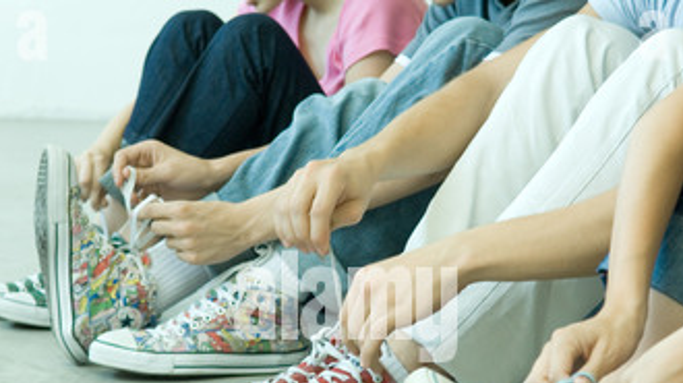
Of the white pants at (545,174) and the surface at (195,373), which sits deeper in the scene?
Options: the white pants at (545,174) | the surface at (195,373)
the surface at (195,373)

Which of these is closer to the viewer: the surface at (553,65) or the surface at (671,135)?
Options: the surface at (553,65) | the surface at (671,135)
the surface at (671,135)

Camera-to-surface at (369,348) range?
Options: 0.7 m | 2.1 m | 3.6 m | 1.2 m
2.1 m

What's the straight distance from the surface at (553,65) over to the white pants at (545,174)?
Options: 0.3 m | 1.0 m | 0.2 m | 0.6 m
0.2 m

